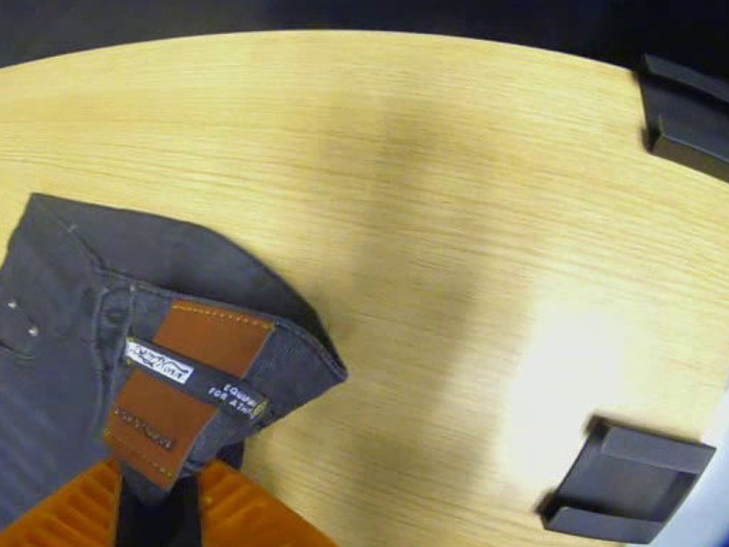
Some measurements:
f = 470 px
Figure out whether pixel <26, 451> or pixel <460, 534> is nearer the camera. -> pixel <460, 534>
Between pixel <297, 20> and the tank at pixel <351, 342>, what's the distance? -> I don't see any tank in this image.
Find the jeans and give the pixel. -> <78, 369>
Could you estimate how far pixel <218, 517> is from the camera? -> 9.6 cm
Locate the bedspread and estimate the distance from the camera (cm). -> This photo doesn't show any bedspread.
